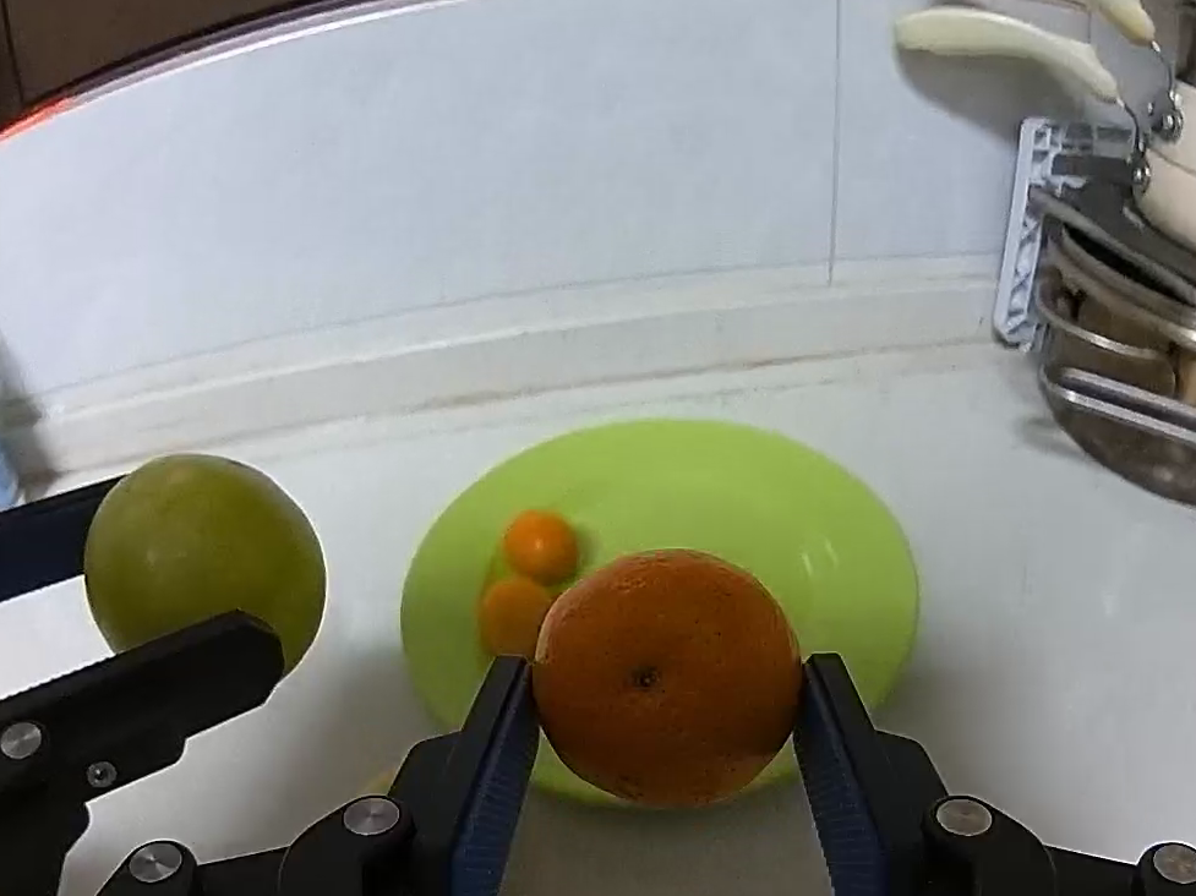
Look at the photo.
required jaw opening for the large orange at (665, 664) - 1.6 inches.
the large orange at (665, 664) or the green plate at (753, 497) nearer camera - The large orange.
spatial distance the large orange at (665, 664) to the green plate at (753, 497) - 10.8 inches.
